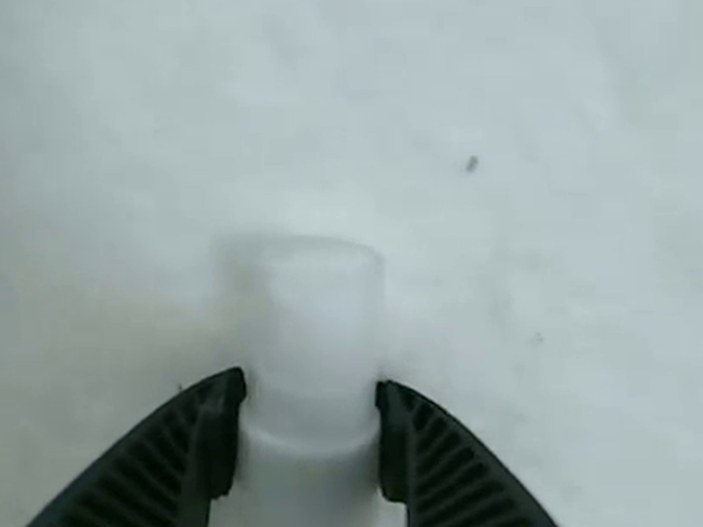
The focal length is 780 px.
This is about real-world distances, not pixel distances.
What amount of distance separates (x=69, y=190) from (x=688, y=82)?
101 millimetres

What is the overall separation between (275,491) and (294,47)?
0.239 feet

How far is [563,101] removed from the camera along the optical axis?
0.127 metres

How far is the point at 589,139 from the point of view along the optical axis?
0.128m

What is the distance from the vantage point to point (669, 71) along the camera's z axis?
125 mm

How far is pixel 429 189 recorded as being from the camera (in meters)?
0.131

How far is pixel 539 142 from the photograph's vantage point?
12.9 centimetres

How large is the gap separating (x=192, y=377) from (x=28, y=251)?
0.117 feet

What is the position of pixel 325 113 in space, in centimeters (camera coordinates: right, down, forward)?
(-0.4, -2.4, 12.8)

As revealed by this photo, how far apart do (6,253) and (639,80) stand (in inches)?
4.27

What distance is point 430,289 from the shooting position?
137 mm

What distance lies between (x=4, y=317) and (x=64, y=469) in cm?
3.2

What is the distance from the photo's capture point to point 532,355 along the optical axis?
0.140m

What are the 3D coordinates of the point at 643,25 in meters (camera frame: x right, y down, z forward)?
(0.045, -0.036, 0.123)

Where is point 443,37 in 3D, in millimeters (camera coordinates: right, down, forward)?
(14, -35, 124)

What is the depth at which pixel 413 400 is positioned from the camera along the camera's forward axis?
0.127 m

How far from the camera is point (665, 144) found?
0.128 metres

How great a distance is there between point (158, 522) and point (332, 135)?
0.066 metres
